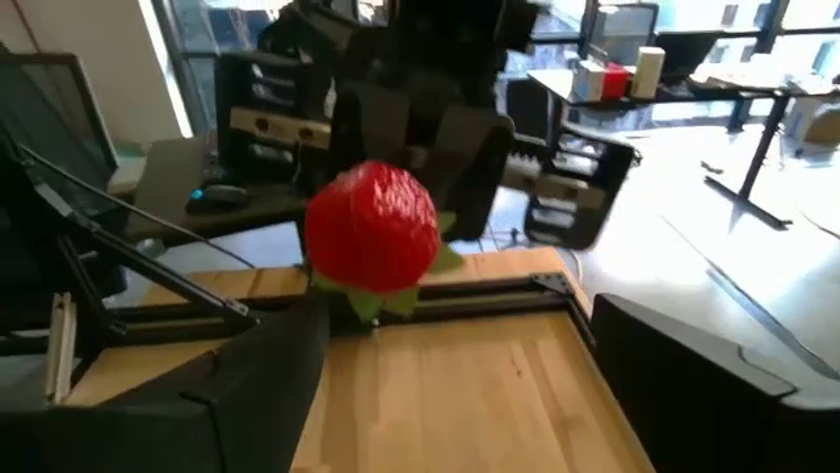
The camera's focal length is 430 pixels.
The separation between the fingertips and the red strawberry measures 3.3 cm.
